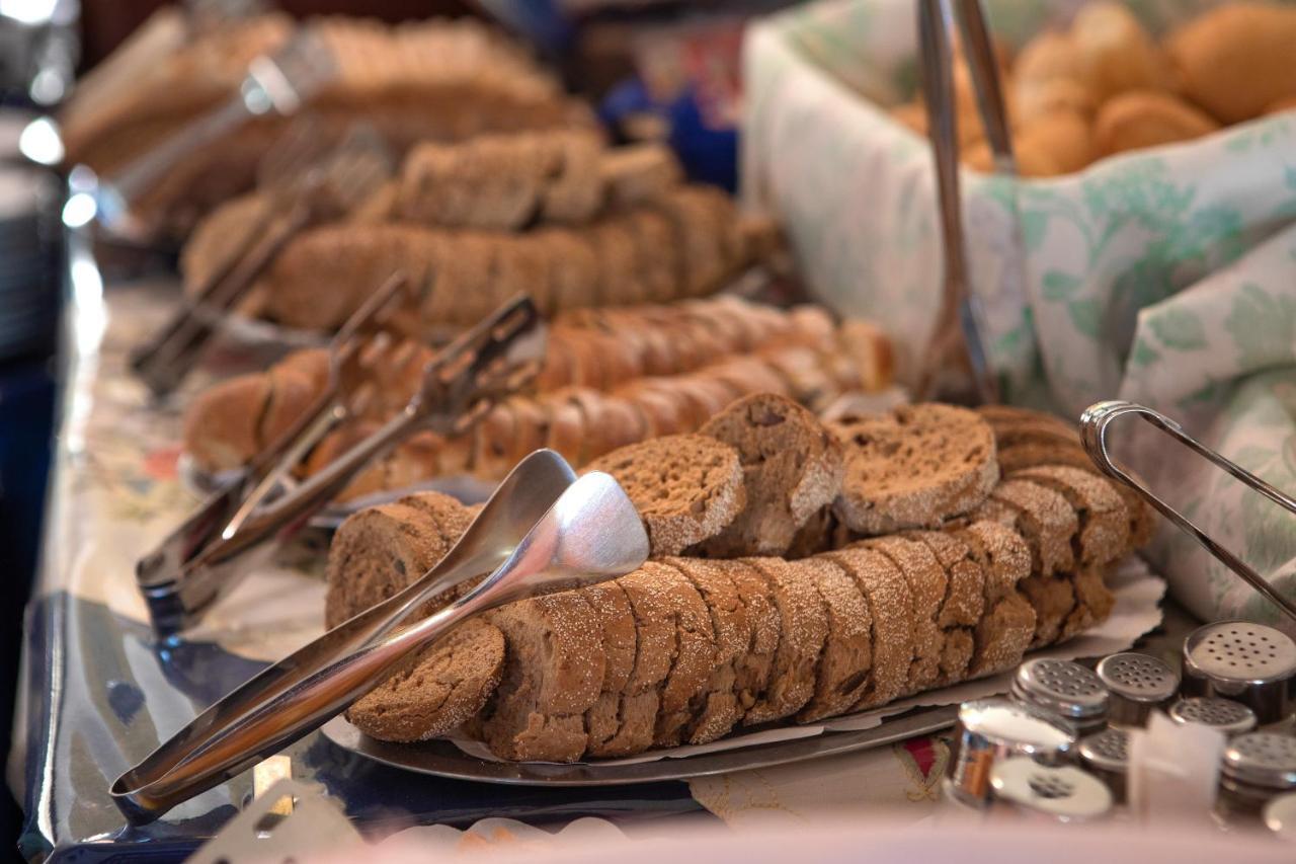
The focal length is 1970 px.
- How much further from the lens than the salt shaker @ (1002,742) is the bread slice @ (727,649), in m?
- around 0.120 m
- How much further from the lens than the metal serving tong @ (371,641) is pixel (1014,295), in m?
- around 0.323 m
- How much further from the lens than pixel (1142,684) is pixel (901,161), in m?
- around 0.465 m
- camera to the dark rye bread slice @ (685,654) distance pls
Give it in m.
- around 0.841 m
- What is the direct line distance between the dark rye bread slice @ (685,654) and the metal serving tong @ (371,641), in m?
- around 0.133 m
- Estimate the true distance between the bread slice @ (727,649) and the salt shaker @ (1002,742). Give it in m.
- around 0.155 m
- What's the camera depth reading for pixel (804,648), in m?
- around 0.861 m
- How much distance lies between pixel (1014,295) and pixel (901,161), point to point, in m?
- around 0.157 m
